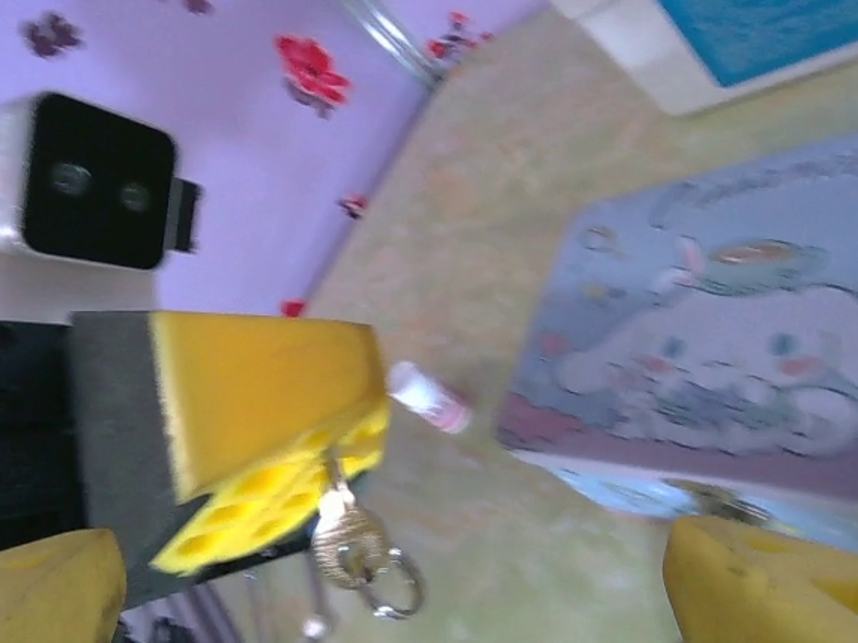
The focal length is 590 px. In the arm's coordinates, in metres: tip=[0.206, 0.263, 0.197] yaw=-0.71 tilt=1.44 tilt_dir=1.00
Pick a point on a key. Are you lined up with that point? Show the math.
Key: pixel (343, 535)
Going straight down, the gripper lands: below the picture
Offset right in the picture: about -0.013 m
Offset up in the picture: about 0.010 m
Picture right, in the arm's axes = (cos(yaw), sin(yaw)) = (cos(-0.71), sin(-0.71)) = (0.758, -0.652)
Picture up, in the arm's axes = (-sin(yaw), cos(yaw)) = (0.652, 0.758)
Move = offset right * picture right + offset up * picture up = -0.013 * (0.758, -0.652) + 0.010 * (0.652, 0.758) = (-0.003, 0.016) m
Target = tip + move = (0.206, 0.263) + (-0.003, 0.016) = (0.203, 0.279) m
Length of the move = sqrt((-0.003)^2 + 0.016^2) = 0.016 m
Lined up (within 0.02 m)? 0.016 < 0.02, so yes
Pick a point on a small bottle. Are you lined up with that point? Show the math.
Small bottle: pixel (430, 397)
Going straight down, the gripper lands: below the picture
Offset right in the picture: about -0.104 m
Offset up in the picture: about 0.218 m
Picture right, in the arm's axes = (cos(yaw), sin(yaw)) = (cos(-0.71), sin(-0.71)) = (0.758, -0.652)
Picture up, in the arm's axes = (-sin(yaw), cos(yaw)) = (0.652, 0.758)
Move = offset right * picture right + offset up * picture up = -0.104 * (0.758, -0.652) + 0.218 * (0.652, 0.758) = (0.063, 0.233) m
Target = tip + move = (0.206, 0.263) + (0.063, 0.233) = (0.269, 0.496) m
Length of the move = sqrt(0.063^2 + 0.233^2) = 0.241 m
Lined up (within 0.02 m)? 0.241 >= 0.02, so no
